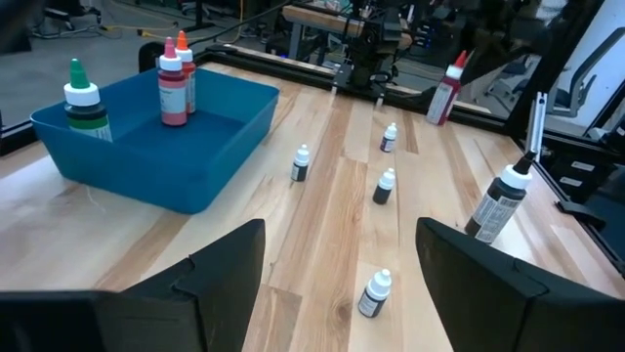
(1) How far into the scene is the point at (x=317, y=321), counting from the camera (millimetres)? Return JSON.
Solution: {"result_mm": 260}
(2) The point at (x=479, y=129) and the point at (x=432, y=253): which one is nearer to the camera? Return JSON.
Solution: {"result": "point at (x=432, y=253)"}
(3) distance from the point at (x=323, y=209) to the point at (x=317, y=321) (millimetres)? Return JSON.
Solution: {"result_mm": 144}
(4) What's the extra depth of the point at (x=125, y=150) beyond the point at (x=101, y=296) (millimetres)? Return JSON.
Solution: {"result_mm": 254}
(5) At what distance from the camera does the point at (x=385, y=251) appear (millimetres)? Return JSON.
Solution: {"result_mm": 342}
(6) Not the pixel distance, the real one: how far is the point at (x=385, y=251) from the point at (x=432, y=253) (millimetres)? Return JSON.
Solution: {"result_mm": 257}
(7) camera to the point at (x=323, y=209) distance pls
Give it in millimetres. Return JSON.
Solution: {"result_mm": 380}
